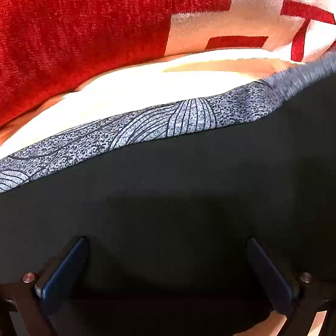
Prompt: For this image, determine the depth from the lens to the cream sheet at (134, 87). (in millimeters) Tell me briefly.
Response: Maybe 147 mm.

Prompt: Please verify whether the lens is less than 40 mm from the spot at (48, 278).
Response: no

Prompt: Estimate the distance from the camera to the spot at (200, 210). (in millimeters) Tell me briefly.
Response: Looks like 108 mm.

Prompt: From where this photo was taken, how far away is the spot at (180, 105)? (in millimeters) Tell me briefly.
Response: I'd say 123 mm.

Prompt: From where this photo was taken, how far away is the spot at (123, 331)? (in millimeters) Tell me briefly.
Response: Roughly 78 mm from the viewpoint.

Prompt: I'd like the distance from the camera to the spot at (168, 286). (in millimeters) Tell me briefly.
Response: About 92 mm.

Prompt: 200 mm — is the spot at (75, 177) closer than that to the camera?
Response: yes

